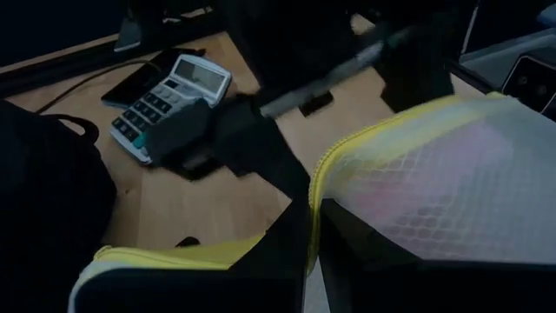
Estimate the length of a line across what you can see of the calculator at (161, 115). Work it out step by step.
Physical size ≈ 14.6 cm
Endpoints: (126, 150), (215, 64)
Apparent size = √((215 − 126)² + (150 − 64)²) = 124 px
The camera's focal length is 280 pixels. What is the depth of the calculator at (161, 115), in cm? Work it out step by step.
Distance = focal length × physical size ÷ apparent size = 280 × 14.6 ÷ 124 = 33.0 cm
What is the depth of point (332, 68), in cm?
14.5
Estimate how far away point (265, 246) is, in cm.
6.6
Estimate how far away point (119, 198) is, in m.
0.29
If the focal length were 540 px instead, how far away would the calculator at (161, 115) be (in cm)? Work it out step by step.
Distance = focal length × physical size ÷ apparent size = 540 × 14.6 ÷ 124 = 63.6 cm
